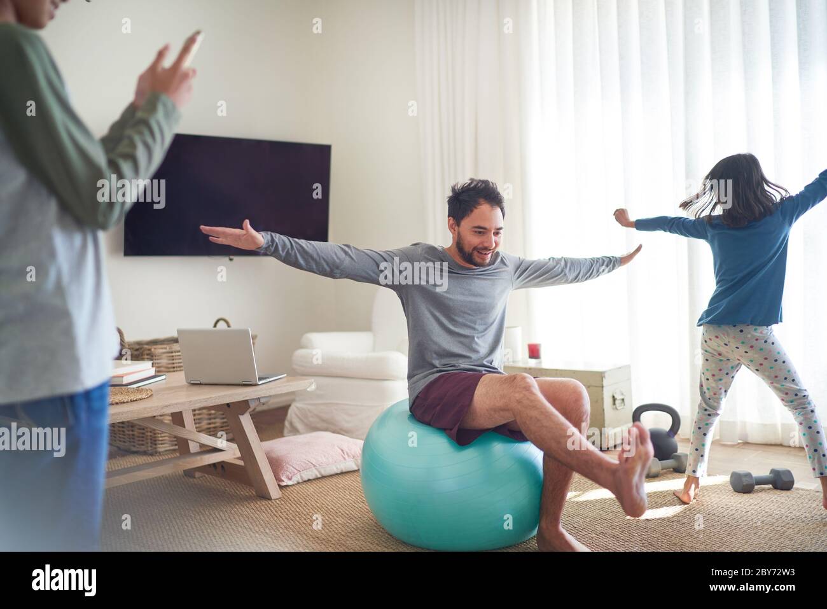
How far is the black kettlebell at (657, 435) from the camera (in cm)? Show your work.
Endpoints: (659, 403), (659, 460)
Actual span ≈ 24.9 cm
Span in pixels = 460 − 403 = 57 px
Focal length ≈ 710 px
Depth = focal length × actual span / span in pixels = 710 × 24.9 / 57 = 310.2 cm
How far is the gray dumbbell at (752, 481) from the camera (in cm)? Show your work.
Endpoints: (729, 482), (794, 478)
Actual span ≈ 24.8 cm
Span in pixels = √((794 − 729)² + (482 − 478)²) = 65 px
Depth = focal length × actual span / span in pixels = 710 × 24.8 / 65 = 270.9 cm
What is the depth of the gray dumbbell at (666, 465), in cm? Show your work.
Endpoints: (649, 467), (686, 462)
Actual span ≈ 16.1 cm
Span in pixels = √((686 − 649)² + (467 − 462)²) = 37 px
Depth = focal length × actual span / span in pixels = 710 × 16.1 / 37 = 308.9 cm
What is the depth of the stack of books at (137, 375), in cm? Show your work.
Endpoints: (112, 374), (164, 374)
Actual span ≈ 20.4 cm
Span in pixels = 164 − 112 = 52 px
Depth = focal length × actual span / span in pixels = 710 × 20.4 / 52 = 278.5 cm
